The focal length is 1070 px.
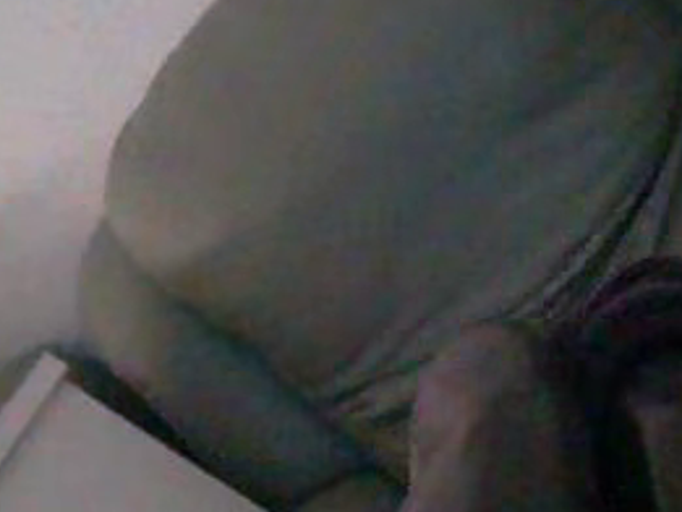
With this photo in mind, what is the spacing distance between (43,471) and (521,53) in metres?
0.525

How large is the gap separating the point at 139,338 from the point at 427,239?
0.351 metres

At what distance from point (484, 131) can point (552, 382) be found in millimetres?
813

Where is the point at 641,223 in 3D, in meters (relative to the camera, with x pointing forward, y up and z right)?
(0.857, 0.028, 0.249)

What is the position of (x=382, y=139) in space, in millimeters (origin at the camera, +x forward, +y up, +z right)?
(895, 96, 36)

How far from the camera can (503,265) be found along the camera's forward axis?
0.878 m

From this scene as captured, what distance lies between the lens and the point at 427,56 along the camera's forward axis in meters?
0.883

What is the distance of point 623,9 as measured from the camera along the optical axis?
883mm

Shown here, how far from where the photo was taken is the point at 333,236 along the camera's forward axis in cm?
91.9

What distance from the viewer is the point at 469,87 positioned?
2.881 ft

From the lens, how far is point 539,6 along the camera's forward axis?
34.46 inches

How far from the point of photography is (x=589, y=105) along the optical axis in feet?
2.852

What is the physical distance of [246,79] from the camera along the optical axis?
3.107ft

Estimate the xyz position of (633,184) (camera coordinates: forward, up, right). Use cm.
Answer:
(85.9, 6.0, 24.3)

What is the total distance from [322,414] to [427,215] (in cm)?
23.4

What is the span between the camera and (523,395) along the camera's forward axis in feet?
0.255

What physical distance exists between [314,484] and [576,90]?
0.451 m

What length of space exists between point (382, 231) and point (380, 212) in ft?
0.051
